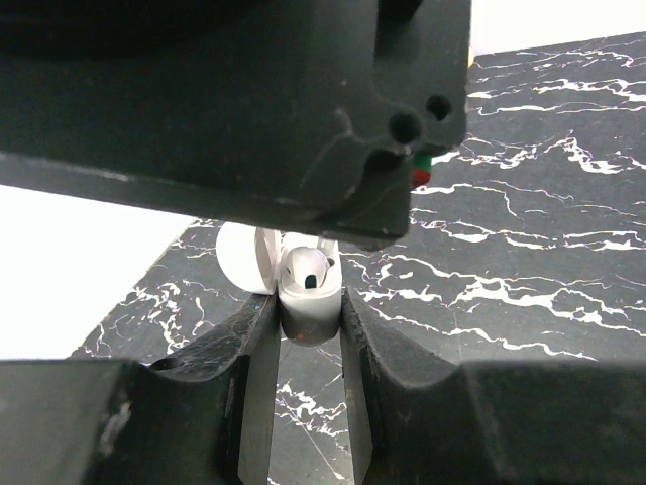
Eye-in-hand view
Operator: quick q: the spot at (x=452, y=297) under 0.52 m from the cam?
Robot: Yep.
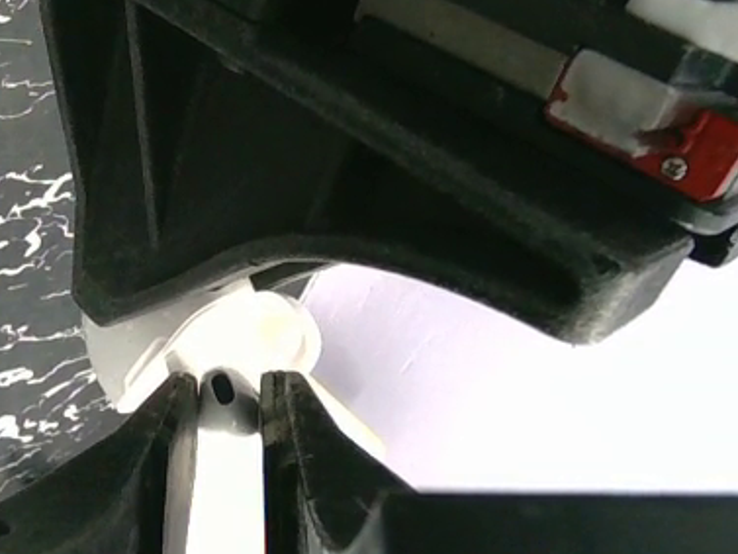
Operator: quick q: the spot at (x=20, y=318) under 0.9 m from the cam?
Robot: Yep.
